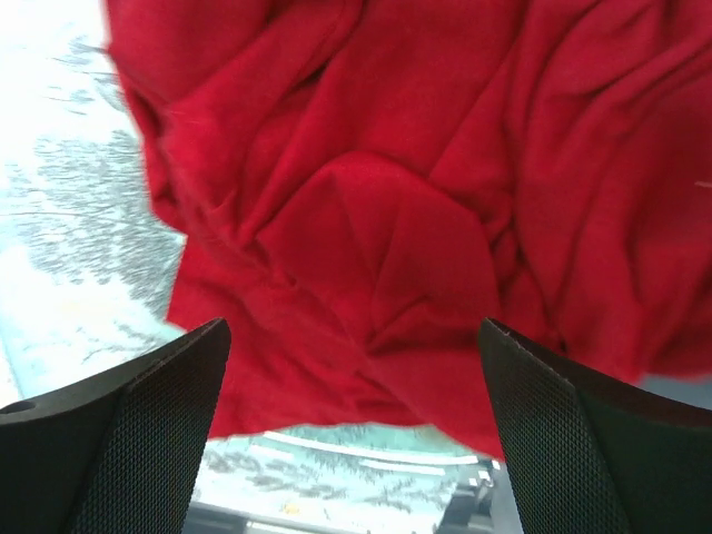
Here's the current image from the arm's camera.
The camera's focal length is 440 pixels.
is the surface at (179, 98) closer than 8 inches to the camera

Yep.

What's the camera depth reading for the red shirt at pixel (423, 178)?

Roughly 6.3 inches.

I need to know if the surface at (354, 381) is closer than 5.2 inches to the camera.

Nope.

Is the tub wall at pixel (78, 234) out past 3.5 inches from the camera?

Yep.

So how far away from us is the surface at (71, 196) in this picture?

Roughly 8.1 inches.

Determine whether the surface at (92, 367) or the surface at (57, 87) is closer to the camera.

The surface at (57, 87).

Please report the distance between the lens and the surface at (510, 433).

Roughly 4.7 inches.

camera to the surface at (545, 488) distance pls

Roughly 3.8 inches.

